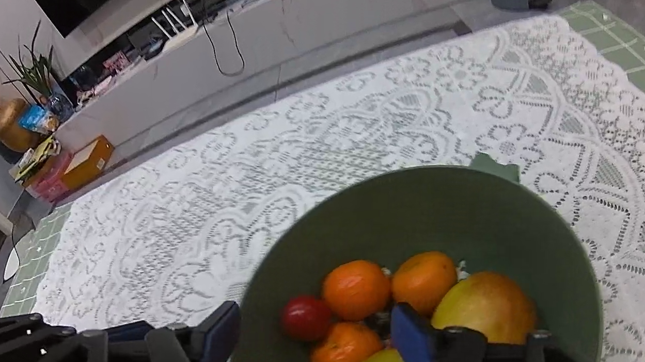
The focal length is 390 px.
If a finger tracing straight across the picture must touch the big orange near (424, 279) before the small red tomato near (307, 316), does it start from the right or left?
Right
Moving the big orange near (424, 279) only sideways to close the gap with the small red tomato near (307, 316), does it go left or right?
Left
